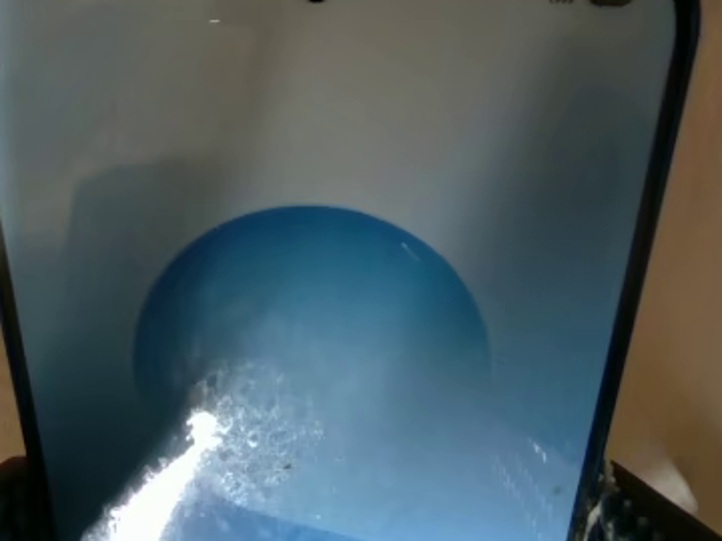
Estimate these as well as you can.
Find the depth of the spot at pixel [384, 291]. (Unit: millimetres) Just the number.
78

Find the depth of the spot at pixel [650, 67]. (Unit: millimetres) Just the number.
69

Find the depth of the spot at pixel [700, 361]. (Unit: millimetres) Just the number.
395

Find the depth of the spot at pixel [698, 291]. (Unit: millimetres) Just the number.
314

